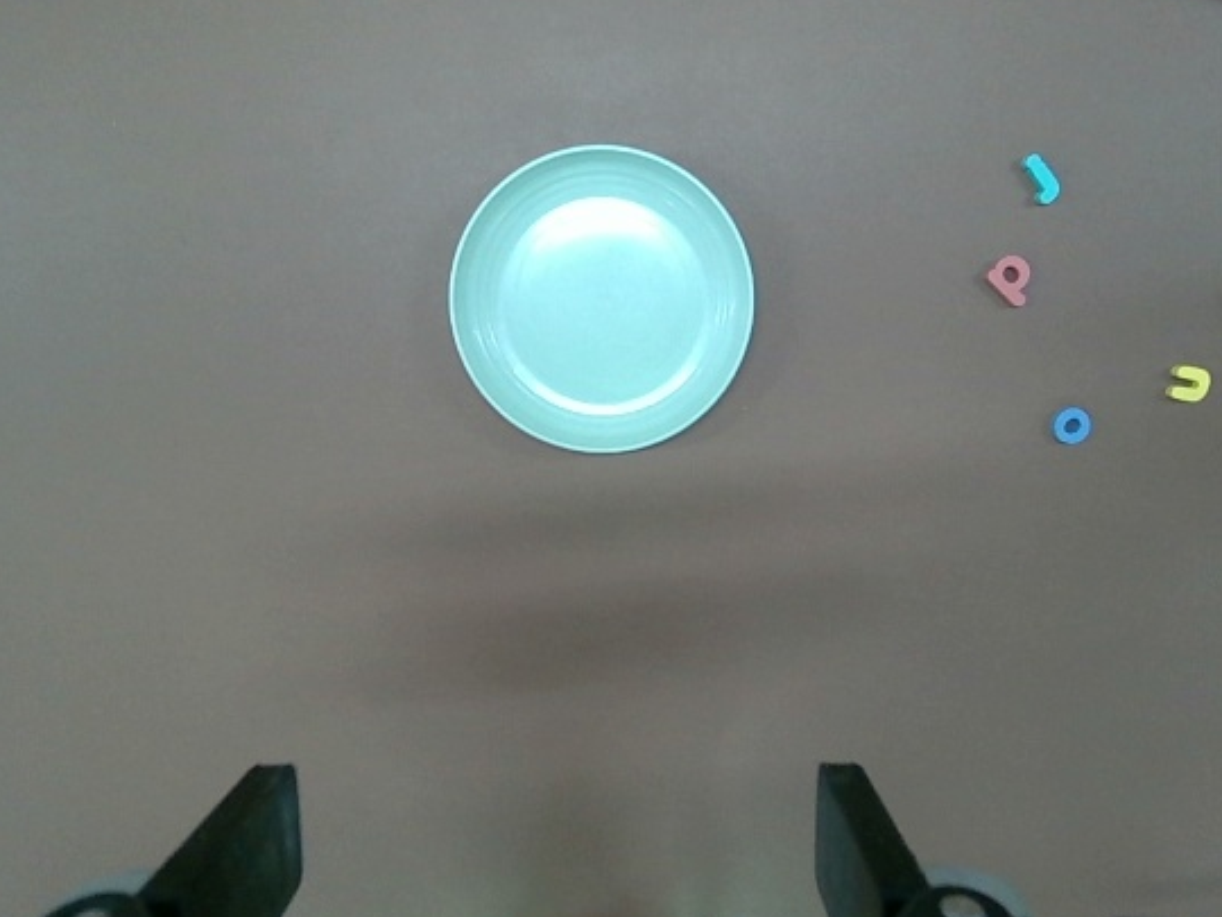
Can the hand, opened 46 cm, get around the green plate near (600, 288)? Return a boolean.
True

